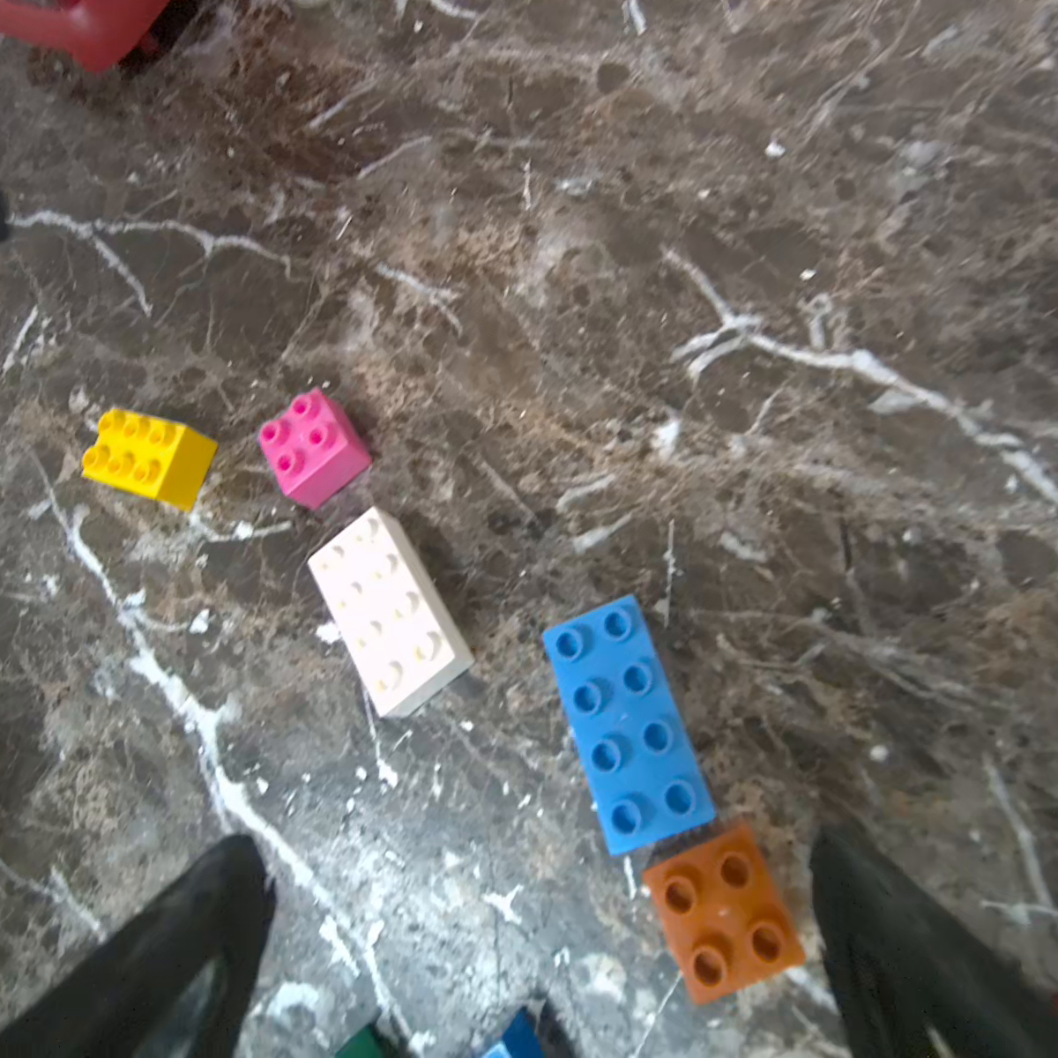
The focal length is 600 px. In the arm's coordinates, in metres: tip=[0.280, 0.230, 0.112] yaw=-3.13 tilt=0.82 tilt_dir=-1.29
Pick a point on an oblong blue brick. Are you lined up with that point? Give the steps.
Oblong blue brick: pixel (627, 724)
Spot straight below the gripper: (617, 813)
Gap right in the picture ≈ 0.003 m
Gap up in the picture ≈ 0.023 m
Picture right, in the arm's axes = (cos(yaw), sin(yaw)) = (cos(-3.13), sin(-3.13)) = (-1.000, -0.012)
Picture up, in the arm's axes = (-sin(yaw), cos(yaw)) = (0.012, -1.000)
Move = gap right × picture right + gap up × picture up = 0.003 × (-1.000, -0.012) + 0.023 × (0.012, -1.000) = (-0.003, -0.023) m
Target = tip + move = (0.280, 0.230) + (-0.003, -0.023) = (0.277, 0.207) m
Distance to move = √((-0.003)² + (-0.023)²) = 0.023 m
Lined up (within 0.02 m)? 0.023 ≥ 0.02, so no
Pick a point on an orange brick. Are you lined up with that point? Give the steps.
Orange brick: pixel (722, 913)
Spot straight below the gripper: (617, 813)
Gap right in the picture ≈ 0.027 m
Gap up in the picture ≈ -0.021 m
Picture right, in the arm's axes = (cos(yaw), sin(yaw)) = (cos(-3.13), sin(-3.13)) = (-1.000, -0.012)
Picture up, in the arm's axes = (-sin(yaw), cos(yaw)) = (0.012, -1.000)
Move = gap right × picture right + gap up × picture up = 0.027 × (-1.000, -0.012) + (-0.021) × (0.012, -1.000) = (-0.027, 0.021) m
Target = tip + move = (0.280, 0.230) + (-0.027, 0.021) = (0.253, 0.251) m
Distance to move = √((-0.027)² + 0.021²) = 0.034 m
Lined up (within 0.02 m)? 0.034 ≥ 0.02, so no
